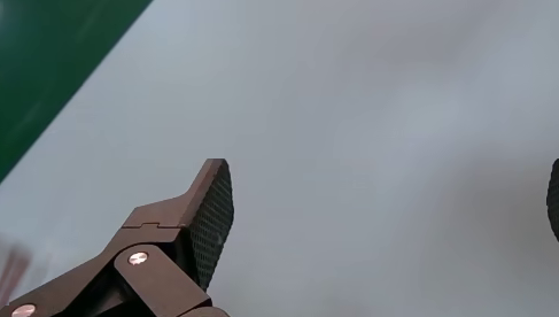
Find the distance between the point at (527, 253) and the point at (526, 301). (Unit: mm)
about 52 mm
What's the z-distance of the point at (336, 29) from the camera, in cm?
about 60.8 cm
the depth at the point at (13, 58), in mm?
about 552 mm
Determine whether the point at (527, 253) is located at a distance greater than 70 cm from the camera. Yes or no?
no
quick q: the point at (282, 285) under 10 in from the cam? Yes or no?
no
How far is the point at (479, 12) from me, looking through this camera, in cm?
about 64.2 cm
